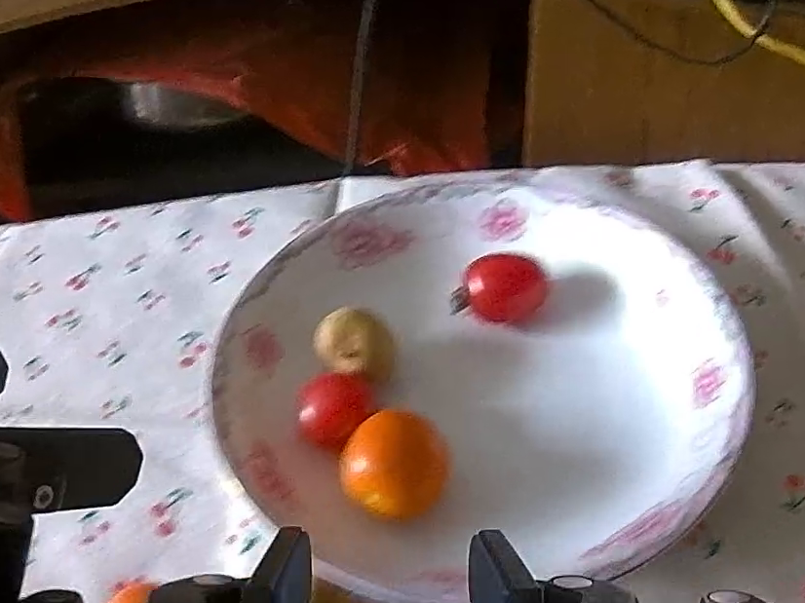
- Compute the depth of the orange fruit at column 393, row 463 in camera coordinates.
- 8.1 in
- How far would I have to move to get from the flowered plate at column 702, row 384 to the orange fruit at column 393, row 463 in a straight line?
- 4.2 in
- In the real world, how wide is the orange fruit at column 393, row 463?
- 1.2 in
